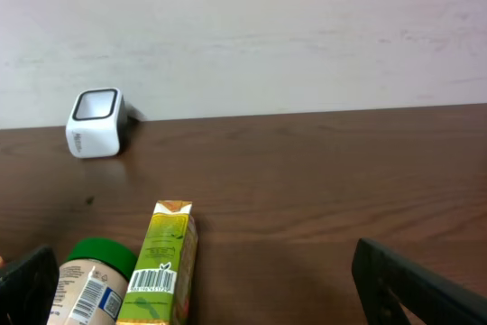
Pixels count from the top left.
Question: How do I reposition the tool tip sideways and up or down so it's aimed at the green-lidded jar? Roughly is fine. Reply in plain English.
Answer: To aim the arm at the green-lidded jar, jog it 8 centimetres to the left and 10 centimetres down.

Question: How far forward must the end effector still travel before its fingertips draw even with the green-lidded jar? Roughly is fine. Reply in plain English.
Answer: The green-lidded jar lies ahead of the gripper tips, along the gripper axis, by 9 centimetres.

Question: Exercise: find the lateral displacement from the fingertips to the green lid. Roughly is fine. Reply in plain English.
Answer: The arm's lateral step to align the jaws with the green lid is 8 centimetres to the left.

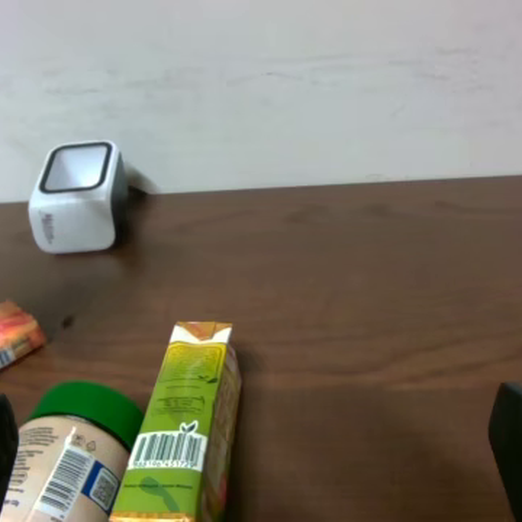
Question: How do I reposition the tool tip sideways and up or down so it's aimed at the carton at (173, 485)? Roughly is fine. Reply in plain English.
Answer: To aim the arm at the carton at (173, 485), jog it 3 centimetres to the left and 10 centimetres down.

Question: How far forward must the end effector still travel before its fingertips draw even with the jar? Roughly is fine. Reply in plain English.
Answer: The jar lies ahead of the gripper tips, along the gripper axis, by 10 centimetres.

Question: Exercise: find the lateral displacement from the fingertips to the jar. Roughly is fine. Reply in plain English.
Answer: The arm's lateral step to align the jaws with the jar is 8 centimetres to the left.

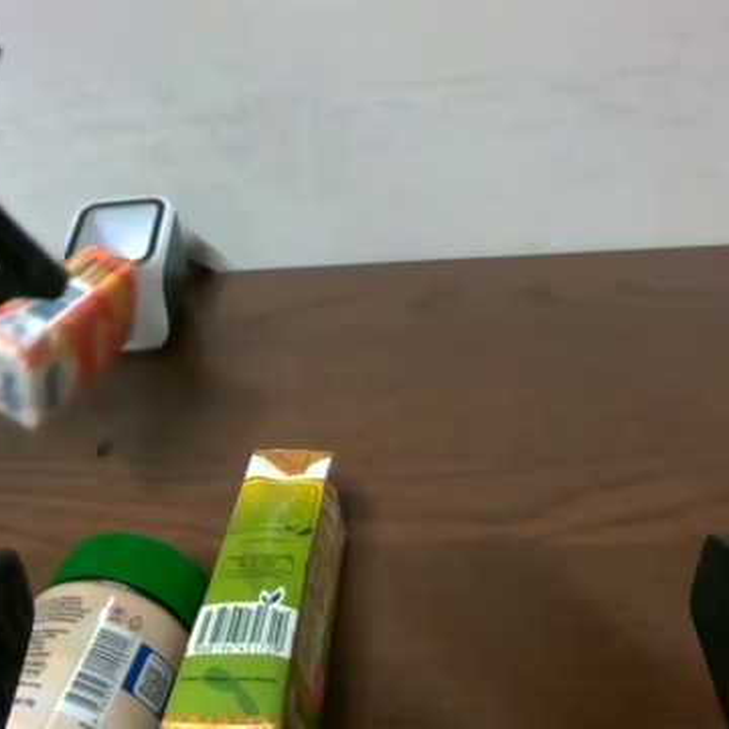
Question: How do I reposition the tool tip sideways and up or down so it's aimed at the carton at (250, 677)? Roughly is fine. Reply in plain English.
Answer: To aim the arm at the carton at (250, 677), jog it 3 centimetres to the left and 10 centimetres down.

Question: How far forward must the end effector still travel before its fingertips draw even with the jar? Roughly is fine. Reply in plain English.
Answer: The jar lies ahead of the gripper tips, along the gripper axis, by 10 centimetres.

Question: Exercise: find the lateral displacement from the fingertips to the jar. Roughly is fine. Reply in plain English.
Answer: The arm's lateral step to align the jaws with the jar is 8 centimetres to the left.

